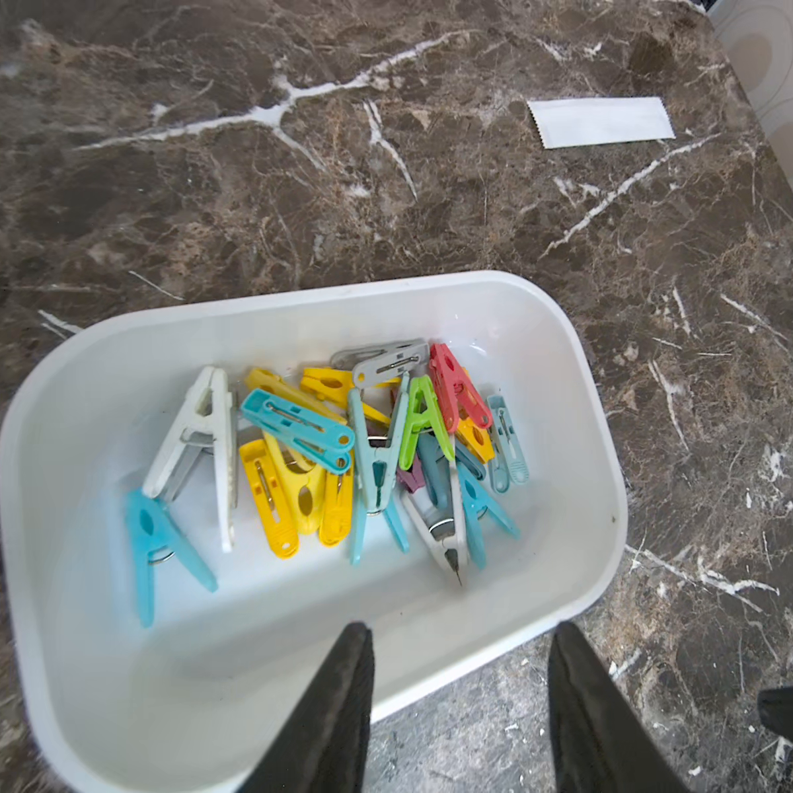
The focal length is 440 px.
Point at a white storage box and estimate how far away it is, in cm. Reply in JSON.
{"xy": [159, 708], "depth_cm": 17.7}
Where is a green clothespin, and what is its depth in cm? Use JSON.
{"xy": [423, 406], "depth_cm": 25.2}
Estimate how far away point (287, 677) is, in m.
0.207
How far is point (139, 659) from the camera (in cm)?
18.8
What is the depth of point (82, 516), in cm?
17.6
